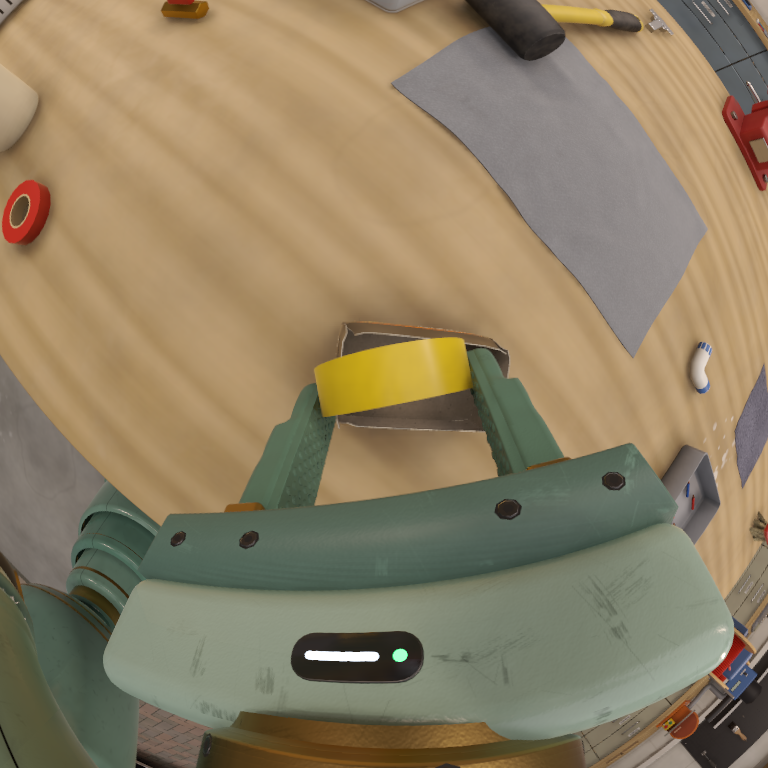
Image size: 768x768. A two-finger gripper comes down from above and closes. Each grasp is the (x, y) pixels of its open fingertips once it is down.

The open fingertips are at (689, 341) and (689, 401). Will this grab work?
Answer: No

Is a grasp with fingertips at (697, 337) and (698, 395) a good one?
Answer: Yes

